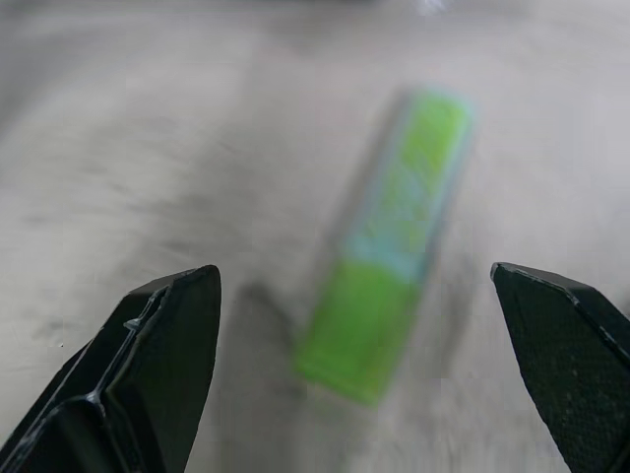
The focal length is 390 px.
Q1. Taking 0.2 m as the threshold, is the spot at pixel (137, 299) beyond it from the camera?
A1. no

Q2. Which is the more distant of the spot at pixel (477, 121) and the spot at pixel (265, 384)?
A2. the spot at pixel (477, 121)

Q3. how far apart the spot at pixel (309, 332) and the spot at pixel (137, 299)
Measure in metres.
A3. ~0.051 m

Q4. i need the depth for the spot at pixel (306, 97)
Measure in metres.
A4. ~0.156 m

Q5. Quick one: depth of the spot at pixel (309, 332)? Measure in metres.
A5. ~0.109 m

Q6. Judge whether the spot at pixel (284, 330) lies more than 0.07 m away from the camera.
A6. yes

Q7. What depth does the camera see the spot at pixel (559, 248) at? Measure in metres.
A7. ~0.124 m

